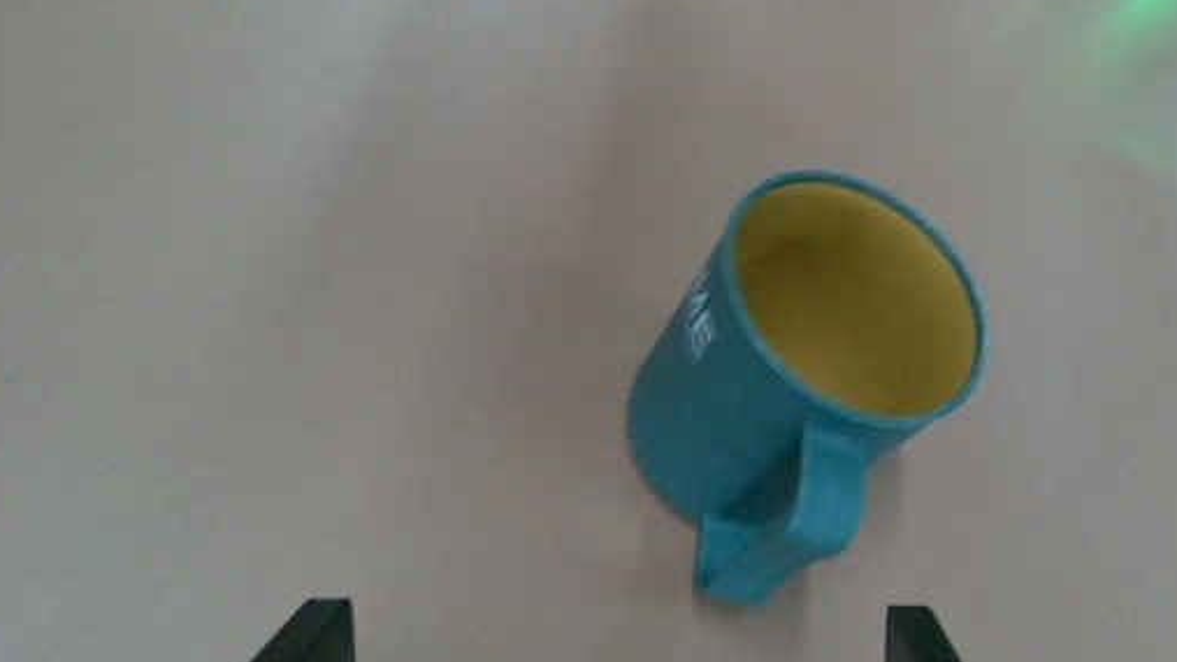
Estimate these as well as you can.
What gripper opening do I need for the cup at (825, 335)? ~68 millimeters
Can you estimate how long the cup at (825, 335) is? ~118 millimeters
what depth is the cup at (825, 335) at ~304 millimeters
